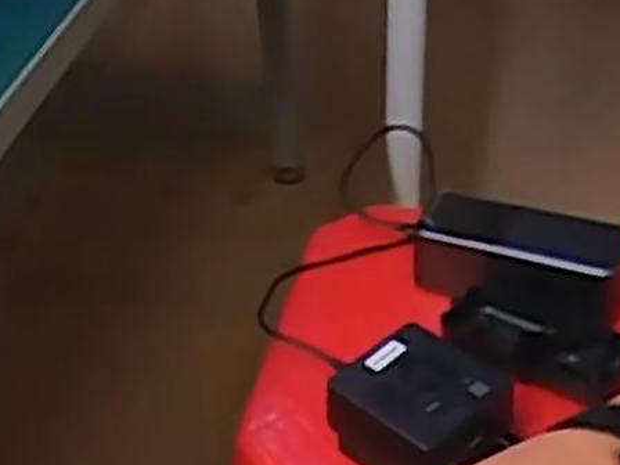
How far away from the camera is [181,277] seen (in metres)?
1.44

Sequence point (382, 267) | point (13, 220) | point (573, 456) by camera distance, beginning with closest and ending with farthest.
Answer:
1. point (573, 456)
2. point (382, 267)
3. point (13, 220)

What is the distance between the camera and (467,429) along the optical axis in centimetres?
57.9

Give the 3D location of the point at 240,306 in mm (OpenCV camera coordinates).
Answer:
(-93, 98, 1435)

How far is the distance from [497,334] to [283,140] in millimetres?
1031

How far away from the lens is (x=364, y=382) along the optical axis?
1.968 ft

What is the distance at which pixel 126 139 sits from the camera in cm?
149.7

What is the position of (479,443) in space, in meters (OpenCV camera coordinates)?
(0.091, 0.113, 0.588)

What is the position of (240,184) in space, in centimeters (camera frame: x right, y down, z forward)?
(-9.9, -6.7, 153.0)

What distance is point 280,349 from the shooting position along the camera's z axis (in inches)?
26.32

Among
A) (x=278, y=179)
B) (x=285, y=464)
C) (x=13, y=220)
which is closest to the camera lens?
(x=285, y=464)

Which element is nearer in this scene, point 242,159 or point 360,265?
point 360,265

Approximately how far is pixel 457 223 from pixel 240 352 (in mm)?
782

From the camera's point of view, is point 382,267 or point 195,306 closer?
point 382,267

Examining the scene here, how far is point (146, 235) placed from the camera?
1459 millimetres

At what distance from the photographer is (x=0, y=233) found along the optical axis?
1.38 metres

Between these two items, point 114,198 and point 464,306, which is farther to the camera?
point 114,198

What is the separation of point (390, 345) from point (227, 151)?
98.0 centimetres

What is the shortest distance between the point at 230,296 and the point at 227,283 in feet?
0.06

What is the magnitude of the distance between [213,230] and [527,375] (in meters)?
0.88

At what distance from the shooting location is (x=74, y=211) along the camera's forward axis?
4.713 ft

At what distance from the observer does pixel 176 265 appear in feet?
4.74

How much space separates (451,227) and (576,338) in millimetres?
102
